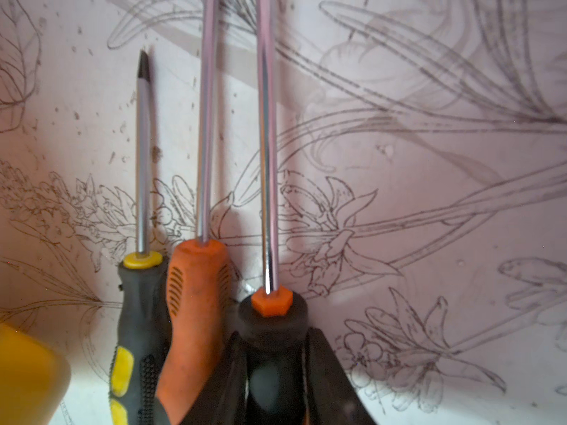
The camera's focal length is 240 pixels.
Operator: Depth estimate for point (379, 331), please. Use m. Round it.
Robot: 0.09 m
Operator: Depth estimate for point (102, 239), please. Use m. Round it.
Robot: 0.11 m
Operator: Depth estimate for point (197, 91), please. Use m. Round it.
Robot: 0.09 m
Operator: Depth estimate for point (418, 109), please. Use m. Round it.
Robot: 0.07 m
Operator: Depth estimate for point (333, 15), please. Use m. Round it.
Robot: 0.07 m
